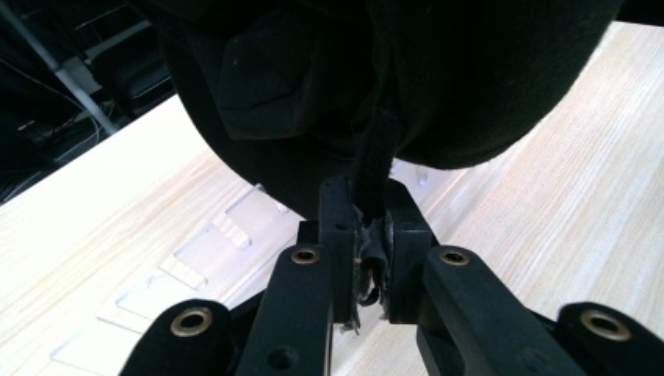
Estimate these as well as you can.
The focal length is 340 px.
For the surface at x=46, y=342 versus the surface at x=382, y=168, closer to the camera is the surface at x=382, y=168.
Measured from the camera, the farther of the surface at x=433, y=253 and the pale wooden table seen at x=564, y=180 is the pale wooden table seen at x=564, y=180.
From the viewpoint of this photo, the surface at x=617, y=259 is 215 mm away.
